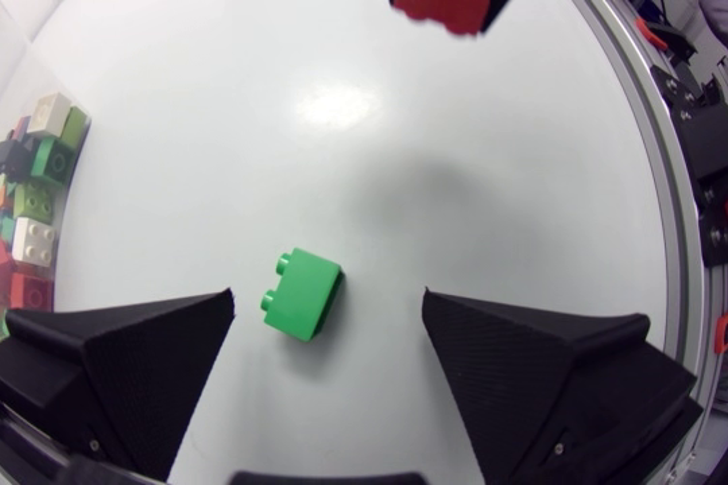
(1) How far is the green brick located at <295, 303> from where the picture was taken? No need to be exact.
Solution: 11 cm.
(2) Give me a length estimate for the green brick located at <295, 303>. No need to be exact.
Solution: 3 cm.
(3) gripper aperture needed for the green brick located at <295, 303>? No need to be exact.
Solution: 2 cm.
